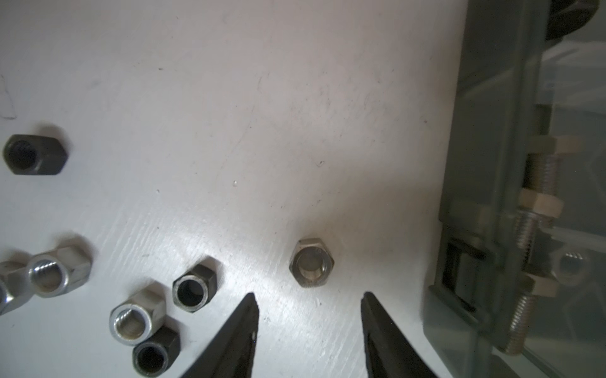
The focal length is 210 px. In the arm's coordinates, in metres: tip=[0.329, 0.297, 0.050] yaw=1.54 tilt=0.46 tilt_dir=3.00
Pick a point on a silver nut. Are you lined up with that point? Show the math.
Silver nut: at (312, 263)
Where the gripper would land: (305, 275)
Gap right in the picture ≈ 0.004 m
Gap up in the picture ≈ 0.005 m
Picture right, in the arm's axes = (cos(yaw), sin(yaw)) = (cos(1.54), sin(1.54)) = (0.031, 1.000)
Picture up, in the arm's axes = (-sin(yaw), cos(yaw)) = (-1.000, 0.031)
Move = gap right · picture right + gap up · picture up = 0.004 · (0.031, 1.000) + 0.005 · (-1.000, 0.031) = (-0.005, 0.004) m
Goal = tip + move = (0.329, 0.297) + (-0.005, 0.004) = (0.324, 0.301) m
Length of the move = √((-0.005)² + 0.004²) = 0.006 m
Lined up (within 0.02 m)? 0.006 < 0.02, so yes
